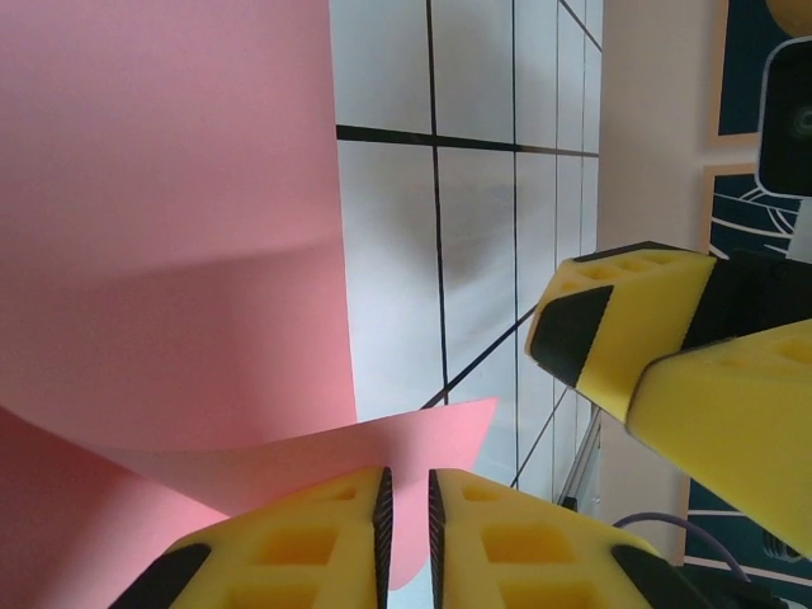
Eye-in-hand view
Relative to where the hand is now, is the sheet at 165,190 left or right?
left
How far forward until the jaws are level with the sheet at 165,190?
0.9 in
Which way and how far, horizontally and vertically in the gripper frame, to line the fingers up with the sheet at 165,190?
left 1.8 in / up 2.0 in
